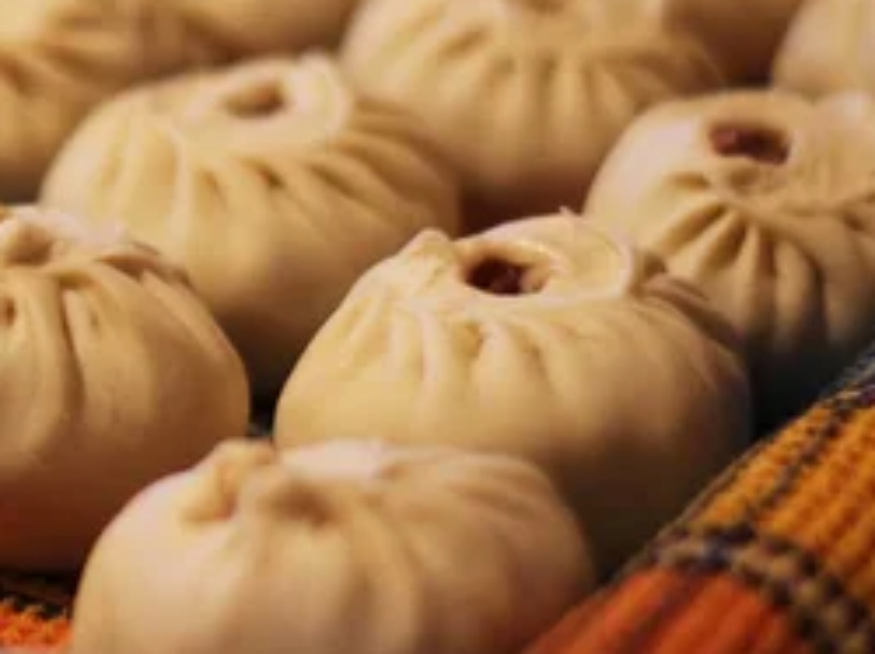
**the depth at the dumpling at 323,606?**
approximately 455 mm

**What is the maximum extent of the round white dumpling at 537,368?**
approximately 53 mm

